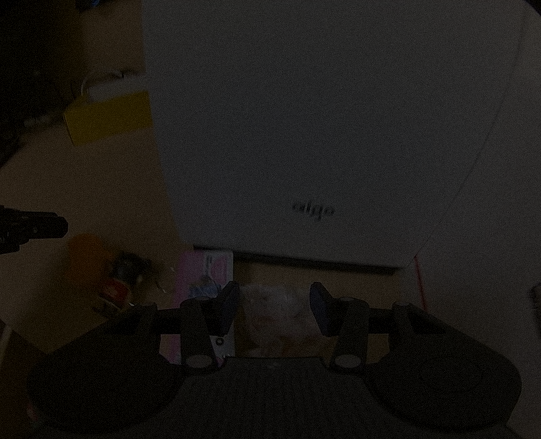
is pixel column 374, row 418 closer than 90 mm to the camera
yes

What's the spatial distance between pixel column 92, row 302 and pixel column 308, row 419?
about 252 mm

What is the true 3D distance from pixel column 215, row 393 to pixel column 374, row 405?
about 33 mm

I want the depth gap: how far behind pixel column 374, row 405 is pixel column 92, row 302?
about 164 mm

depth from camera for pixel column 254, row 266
about 253 mm

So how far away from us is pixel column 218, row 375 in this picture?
about 51 mm

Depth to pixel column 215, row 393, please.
about 45 mm

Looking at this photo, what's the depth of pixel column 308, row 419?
about 38 mm

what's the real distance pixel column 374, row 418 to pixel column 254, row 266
about 220 mm

